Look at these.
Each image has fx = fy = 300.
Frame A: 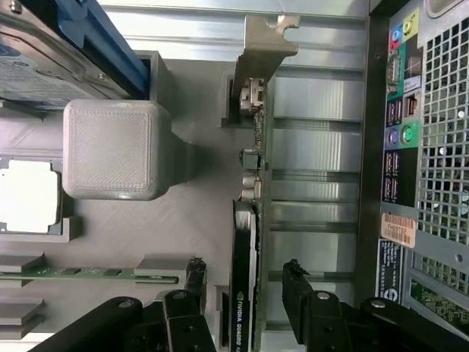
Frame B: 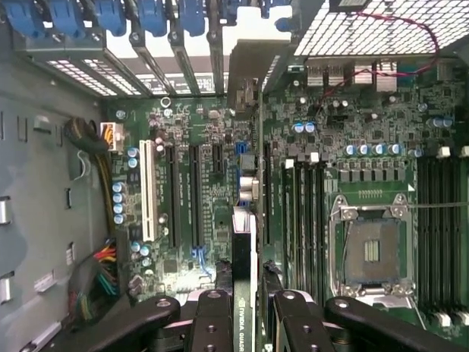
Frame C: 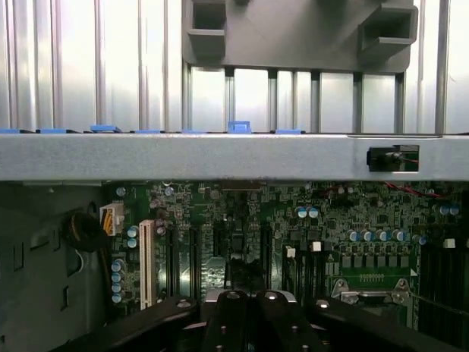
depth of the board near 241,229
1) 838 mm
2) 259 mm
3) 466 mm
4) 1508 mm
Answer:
2) 259 mm
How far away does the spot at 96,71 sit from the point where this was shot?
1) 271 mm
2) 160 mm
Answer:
1) 271 mm
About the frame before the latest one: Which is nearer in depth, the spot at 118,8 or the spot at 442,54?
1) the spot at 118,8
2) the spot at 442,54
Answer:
1) the spot at 118,8
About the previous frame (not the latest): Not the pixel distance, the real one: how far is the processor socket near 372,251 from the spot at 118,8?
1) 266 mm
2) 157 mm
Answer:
1) 266 mm
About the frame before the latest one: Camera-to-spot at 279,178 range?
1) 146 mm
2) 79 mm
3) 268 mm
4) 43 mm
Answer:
3) 268 mm
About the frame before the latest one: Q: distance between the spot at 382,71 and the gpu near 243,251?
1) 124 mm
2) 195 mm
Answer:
2) 195 mm
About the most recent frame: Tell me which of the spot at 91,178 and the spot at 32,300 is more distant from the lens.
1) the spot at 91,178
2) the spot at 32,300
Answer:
2) the spot at 32,300
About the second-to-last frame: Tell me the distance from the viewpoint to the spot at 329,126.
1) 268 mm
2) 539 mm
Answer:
1) 268 mm
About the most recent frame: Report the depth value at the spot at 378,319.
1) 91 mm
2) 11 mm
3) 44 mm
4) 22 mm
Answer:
1) 91 mm
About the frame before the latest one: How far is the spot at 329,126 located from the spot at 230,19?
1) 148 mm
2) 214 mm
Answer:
1) 148 mm
